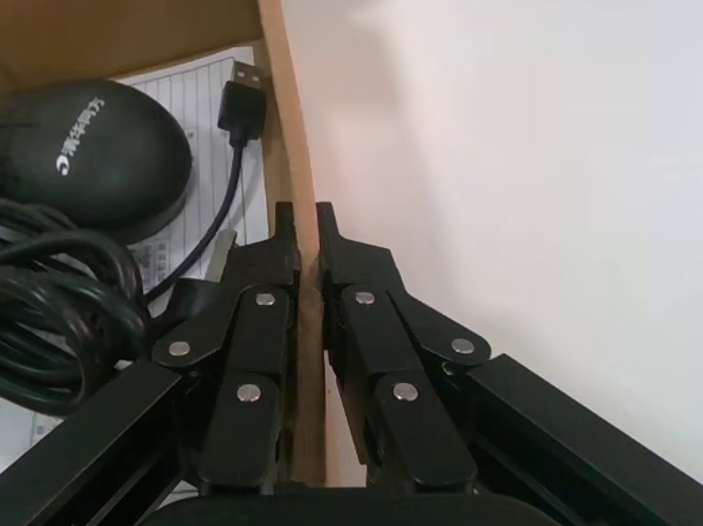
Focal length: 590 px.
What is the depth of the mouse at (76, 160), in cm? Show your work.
Physical span ≈ 4.9 cm
Opposite edges: (58, 211), (107, 79)
Apparent span = √((107 - 58)² + (211 - 79)²) = 141 px
Depth = focal length × physical span / apparent span = 590 × 4.9 / 141 = 20.5 cm
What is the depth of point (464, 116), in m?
0.214
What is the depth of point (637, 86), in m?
0.197
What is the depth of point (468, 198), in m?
0.201
